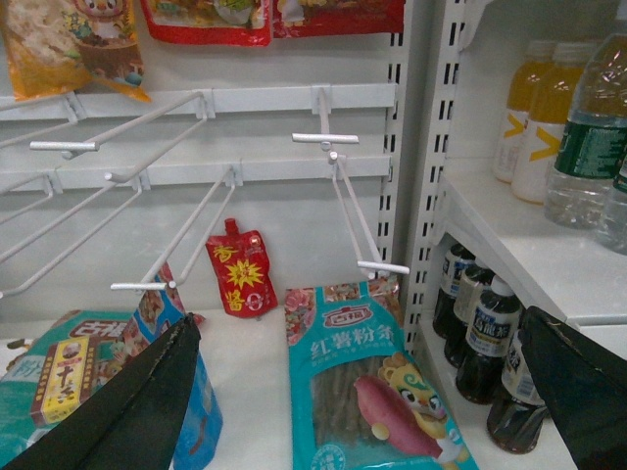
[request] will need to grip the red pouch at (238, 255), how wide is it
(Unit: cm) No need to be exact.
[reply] 9 cm.
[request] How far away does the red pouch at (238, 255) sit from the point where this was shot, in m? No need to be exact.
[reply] 0.65 m.
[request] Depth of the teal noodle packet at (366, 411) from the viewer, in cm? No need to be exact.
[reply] 46 cm.
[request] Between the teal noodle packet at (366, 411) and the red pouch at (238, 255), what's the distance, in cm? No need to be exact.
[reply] 32 cm.
